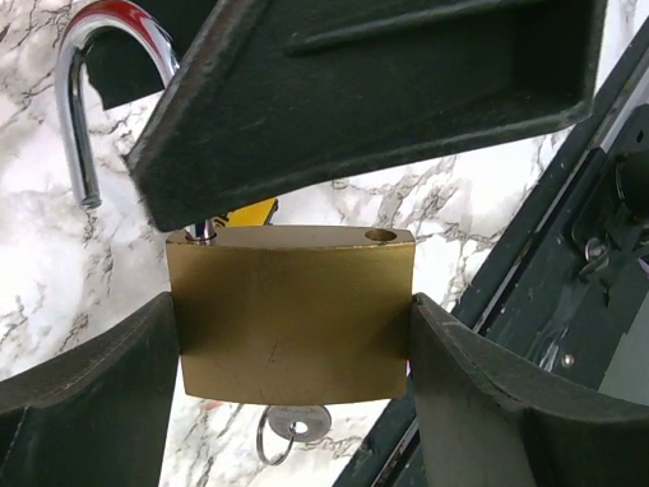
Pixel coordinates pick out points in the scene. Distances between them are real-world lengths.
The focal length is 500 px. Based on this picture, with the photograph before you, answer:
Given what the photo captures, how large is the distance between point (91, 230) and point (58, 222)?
0.052 ft

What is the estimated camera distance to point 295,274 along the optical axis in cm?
13.0

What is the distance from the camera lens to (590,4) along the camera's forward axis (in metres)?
0.079

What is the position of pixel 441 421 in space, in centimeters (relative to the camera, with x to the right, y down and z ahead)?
(2.5, 3.8, 10.6)

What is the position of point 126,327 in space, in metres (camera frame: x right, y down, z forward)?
(-0.045, 0.019, 0.114)

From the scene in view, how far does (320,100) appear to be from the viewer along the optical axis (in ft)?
0.274

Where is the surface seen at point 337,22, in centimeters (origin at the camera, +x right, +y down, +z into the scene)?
(0.2, -3.5, 7.8)

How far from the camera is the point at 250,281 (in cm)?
13.1

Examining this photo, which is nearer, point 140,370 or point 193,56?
point 193,56

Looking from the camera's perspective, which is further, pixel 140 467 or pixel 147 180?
pixel 140 467

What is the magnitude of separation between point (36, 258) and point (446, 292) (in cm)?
25.9

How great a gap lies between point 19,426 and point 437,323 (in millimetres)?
84

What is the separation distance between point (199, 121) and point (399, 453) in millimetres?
303

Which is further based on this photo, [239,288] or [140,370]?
[239,288]

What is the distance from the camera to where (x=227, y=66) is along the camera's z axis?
0.246 ft

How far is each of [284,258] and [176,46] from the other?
0.235ft

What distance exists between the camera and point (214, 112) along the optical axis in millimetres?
78

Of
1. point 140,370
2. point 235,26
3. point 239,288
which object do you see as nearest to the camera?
point 235,26

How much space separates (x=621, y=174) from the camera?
0.453m

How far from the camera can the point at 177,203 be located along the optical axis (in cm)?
8.3

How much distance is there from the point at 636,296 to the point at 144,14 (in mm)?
483

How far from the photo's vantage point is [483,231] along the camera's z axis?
0.384 metres

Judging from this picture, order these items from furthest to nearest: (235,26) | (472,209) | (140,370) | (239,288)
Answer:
(472,209) → (239,288) → (140,370) → (235,26)
